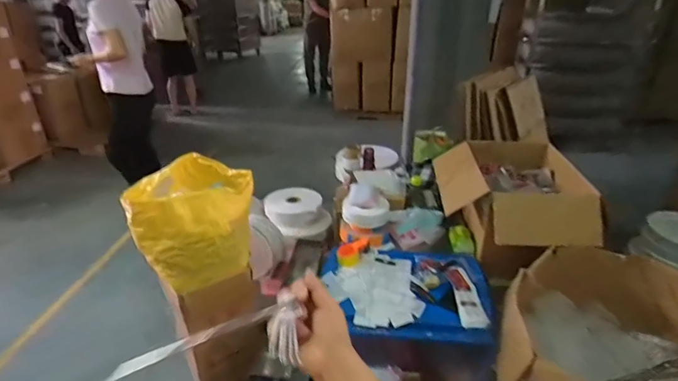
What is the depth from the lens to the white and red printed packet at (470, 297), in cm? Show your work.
Opposite edges: (451, 266), (478, 328)
Actual size across the view ≈ 25.3 cm
Apparent size = √((478 - 451)² + (328 - 266)²) = 68 px
Focal length ≈ 420 px
Distance = focal length × actual size / apparent size = 420 × 25.3 / 68 = 156.3 cm
